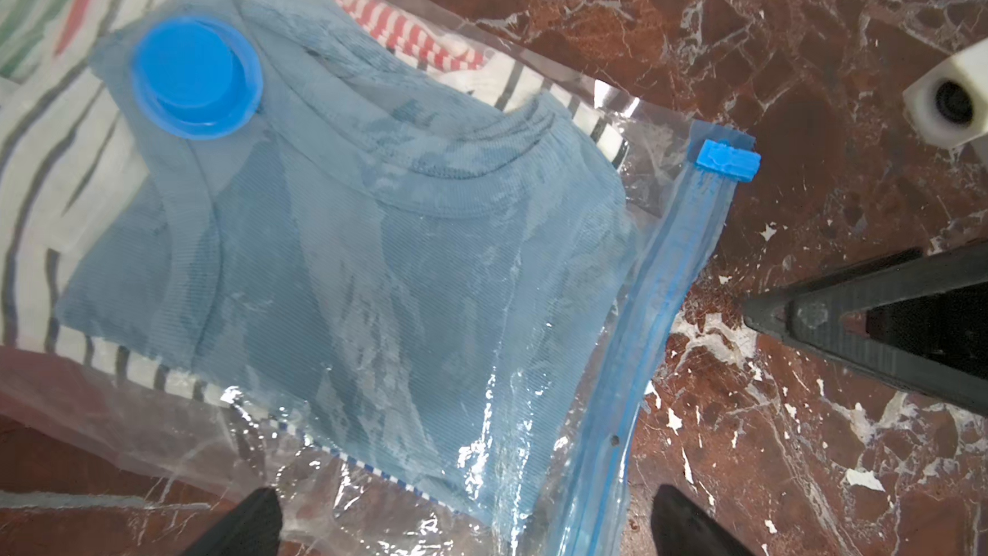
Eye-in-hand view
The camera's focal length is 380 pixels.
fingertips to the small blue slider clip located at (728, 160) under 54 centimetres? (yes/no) yes
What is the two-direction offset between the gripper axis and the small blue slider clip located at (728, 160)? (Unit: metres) 0.15 metres right / 0.05 metres up
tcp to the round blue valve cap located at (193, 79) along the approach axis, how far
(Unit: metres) 0.12 metres
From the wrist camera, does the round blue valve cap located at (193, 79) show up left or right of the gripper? left
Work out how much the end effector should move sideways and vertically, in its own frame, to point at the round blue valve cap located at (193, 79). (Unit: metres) 0.11 metres left / 0.09 metres up
